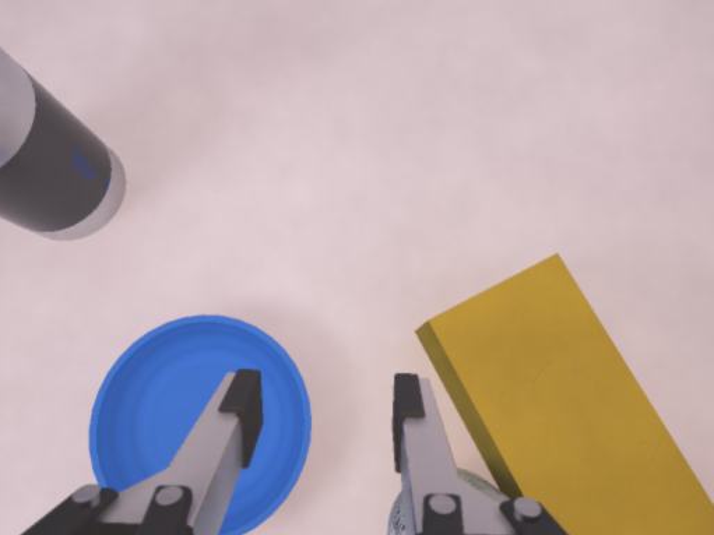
Along the optical axis, what's the offset from pixel [552, 273] to the bowl @ [176, 394], in inches? Just the number. 1.2
How far does the camera sit from the block @ [562, 409], in inches? Just the number. 6.9
What is the depth separation between pixel [470, 421] and pixel [215, 46], the farther of the two, in inches? Just the number. 2.3
Which sits in front relative to the camera, pixel [228, 66] or pixel [484, 401]? pixel [484, 401]
